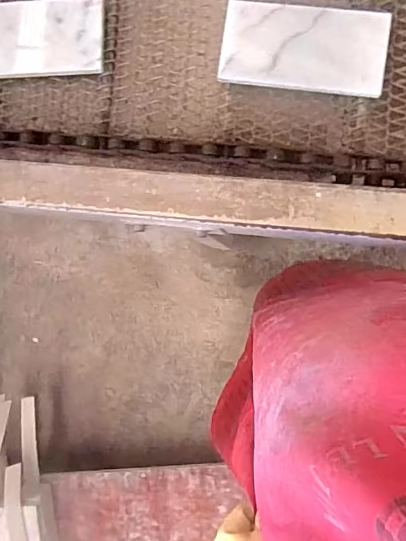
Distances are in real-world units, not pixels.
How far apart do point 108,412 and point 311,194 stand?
1075 millimetres

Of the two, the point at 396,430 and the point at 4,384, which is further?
the point at 4,384

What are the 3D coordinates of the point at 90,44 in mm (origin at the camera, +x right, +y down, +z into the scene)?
(-120, -239, 481)

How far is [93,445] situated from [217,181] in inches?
43.70

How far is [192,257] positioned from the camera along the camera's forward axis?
1297 millimetres

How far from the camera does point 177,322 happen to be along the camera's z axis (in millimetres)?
1314

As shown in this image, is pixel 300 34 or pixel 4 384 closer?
pixel 300 34

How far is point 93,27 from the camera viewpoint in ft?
1.573

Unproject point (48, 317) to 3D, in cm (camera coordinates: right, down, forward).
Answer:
(-46.4, 14.1, 138.3)

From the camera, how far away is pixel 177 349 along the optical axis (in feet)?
4.304

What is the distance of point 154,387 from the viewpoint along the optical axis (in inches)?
51.49

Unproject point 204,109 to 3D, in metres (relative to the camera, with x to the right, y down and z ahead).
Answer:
(0.001, -0.169, 0.482)

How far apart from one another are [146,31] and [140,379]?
3.352ft

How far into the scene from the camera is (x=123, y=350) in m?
1.340

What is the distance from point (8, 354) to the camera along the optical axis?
4.603 ft

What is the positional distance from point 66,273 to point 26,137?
0.922m

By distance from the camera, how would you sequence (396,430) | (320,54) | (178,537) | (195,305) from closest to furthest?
1. (396,430)
2. (320,54)
3. (178,537)
4. (195,305)

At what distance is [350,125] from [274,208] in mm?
115

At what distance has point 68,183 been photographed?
48.3 cm

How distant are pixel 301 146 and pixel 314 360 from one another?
224 millimetres

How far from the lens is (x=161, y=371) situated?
131.6 centimetres

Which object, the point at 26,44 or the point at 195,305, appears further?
the point at 195,305

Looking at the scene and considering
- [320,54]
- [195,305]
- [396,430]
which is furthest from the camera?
[195,305]
